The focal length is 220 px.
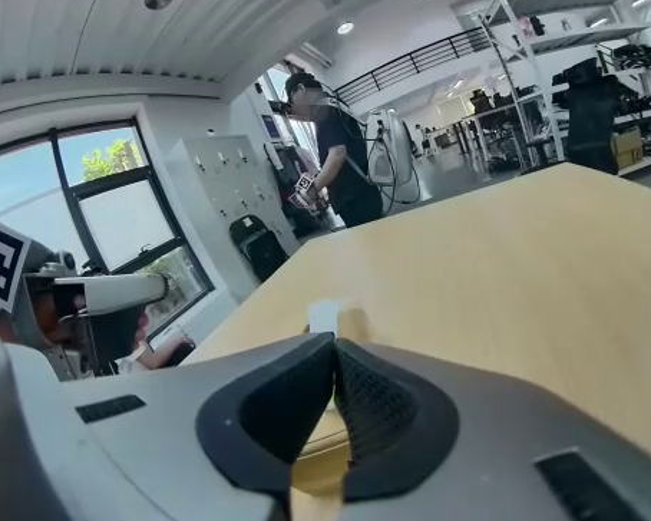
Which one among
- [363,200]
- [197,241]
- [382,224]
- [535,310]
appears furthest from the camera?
[197,241]

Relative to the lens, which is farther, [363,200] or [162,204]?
[162,204]

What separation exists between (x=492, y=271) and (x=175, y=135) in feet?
9.179

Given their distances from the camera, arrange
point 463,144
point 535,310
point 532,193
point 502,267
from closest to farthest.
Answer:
1. point 535,310
2. point 502,267
3. point 532,193
4. point 463,144

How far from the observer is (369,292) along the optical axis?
0.402 m

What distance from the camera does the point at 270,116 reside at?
10.466ft

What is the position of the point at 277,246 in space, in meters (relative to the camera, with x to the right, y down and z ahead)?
(-0.482, -0.139, 2.153)

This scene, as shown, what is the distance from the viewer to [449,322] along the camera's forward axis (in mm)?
250

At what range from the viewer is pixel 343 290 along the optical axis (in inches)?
17.71

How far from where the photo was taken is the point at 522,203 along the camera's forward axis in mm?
380

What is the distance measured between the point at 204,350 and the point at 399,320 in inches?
16.79

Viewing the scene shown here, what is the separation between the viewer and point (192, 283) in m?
2.283

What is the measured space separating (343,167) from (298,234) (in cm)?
219.9

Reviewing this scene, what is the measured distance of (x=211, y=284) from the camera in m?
2.332

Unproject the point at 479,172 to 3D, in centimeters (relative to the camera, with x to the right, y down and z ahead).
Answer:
(188.8, -103.4, 214.5)

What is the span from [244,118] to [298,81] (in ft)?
7.606

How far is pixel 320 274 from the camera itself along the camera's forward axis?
568 millimetres

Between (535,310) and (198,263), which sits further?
(198,263)

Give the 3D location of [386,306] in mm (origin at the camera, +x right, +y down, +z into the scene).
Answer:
(98, 76, 344)

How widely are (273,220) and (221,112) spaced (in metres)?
1.737

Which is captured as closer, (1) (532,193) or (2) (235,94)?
(1) (532,193)

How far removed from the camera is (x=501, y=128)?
9.053 ft

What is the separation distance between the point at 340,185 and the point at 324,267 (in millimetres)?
671
